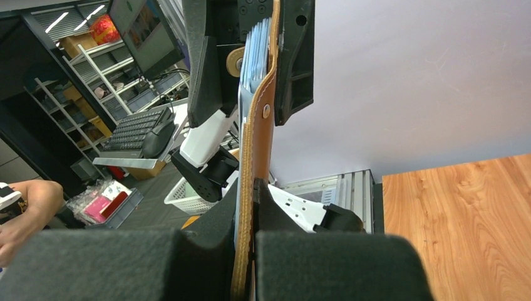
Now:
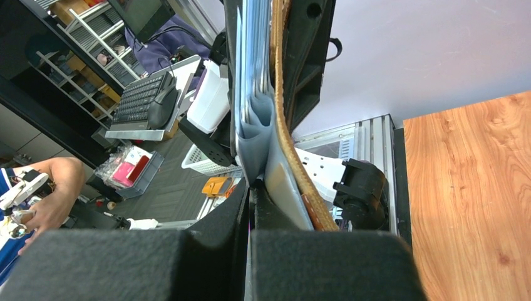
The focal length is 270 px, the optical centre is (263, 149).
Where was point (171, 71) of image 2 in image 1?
[171, 107]
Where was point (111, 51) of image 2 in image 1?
[110, 86]
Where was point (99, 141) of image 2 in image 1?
[77, 172]
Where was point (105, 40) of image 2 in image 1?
[106, 76]
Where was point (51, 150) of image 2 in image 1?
[24, 176]
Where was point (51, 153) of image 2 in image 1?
[24, 179]
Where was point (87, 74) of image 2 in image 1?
[81, 105]
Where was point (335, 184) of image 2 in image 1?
[315, 226]
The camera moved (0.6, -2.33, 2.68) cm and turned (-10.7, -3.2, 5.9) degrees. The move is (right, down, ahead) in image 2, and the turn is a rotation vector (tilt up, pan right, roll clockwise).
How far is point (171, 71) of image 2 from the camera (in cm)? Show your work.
Same point in image 1: (171, 107)
Lens distortion: small
Without the rotation = (171, 107) rotated by (10.7, 3.2, -5.9) degrees = (177, 64)
Shift in y = 64 - 71 = -7 px, too small to triangulate
Depth by eye: about 61.9 cm
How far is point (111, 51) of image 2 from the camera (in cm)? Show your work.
Same point in image 1: (110, 86)
Lens distortion: small
Without the rotation = (110, 86) rotated by (10.7, 3.2, -5.9) degrees = (113, 49)
Shift in x = 113 - 111 = 2 px, too small to triangulate
Depth by eye: about 377.5 cm
